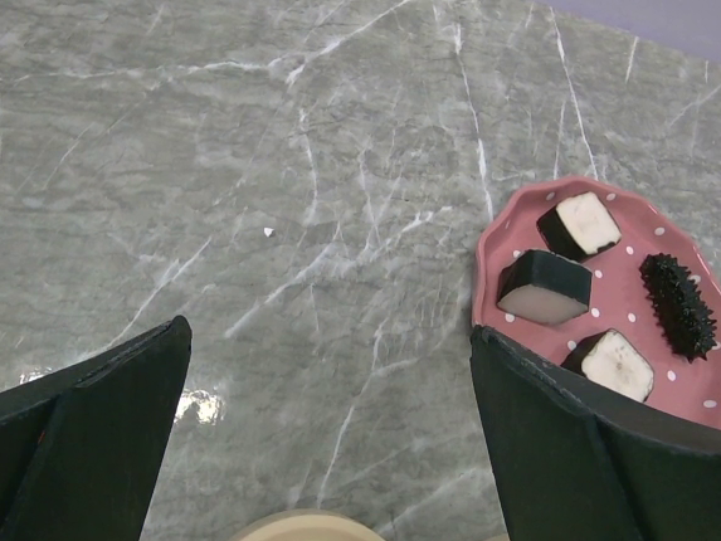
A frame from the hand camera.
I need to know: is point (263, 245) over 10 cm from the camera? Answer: yes
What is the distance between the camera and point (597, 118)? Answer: 40.5 cm
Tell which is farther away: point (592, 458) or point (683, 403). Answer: point (683, 403)
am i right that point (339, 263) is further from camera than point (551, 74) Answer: no
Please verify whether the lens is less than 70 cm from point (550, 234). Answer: yes
